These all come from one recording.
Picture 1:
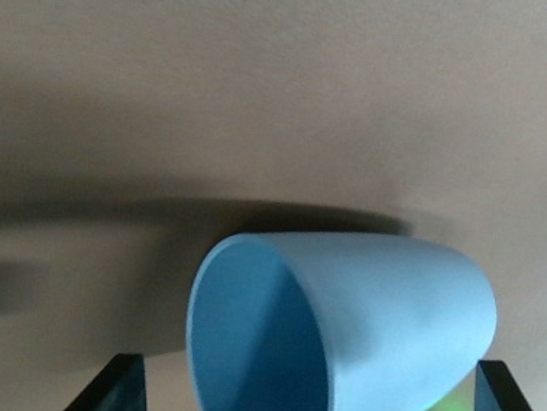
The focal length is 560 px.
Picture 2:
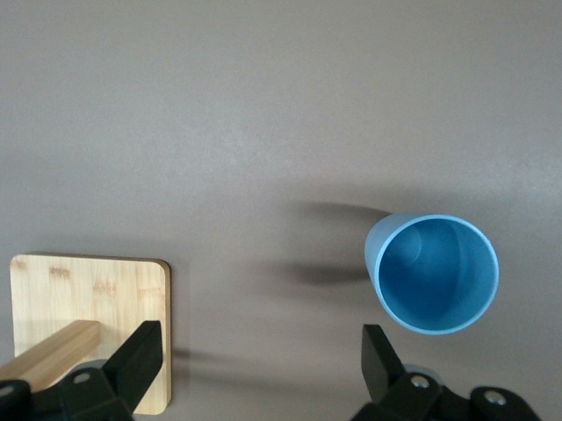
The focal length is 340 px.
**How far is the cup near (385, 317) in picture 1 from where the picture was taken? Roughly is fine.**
Approx. 17 cm

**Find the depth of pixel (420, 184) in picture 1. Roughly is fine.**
Approx. 22 cm

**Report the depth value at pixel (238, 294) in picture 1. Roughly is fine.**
Approx. 20 cm

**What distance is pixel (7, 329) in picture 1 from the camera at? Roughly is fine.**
Approx. 18 cm

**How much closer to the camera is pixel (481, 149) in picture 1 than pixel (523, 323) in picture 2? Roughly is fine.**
9 cm

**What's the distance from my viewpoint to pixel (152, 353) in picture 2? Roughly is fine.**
Approx. 14 cm

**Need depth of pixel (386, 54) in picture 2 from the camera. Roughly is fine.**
Approx. 30 cm

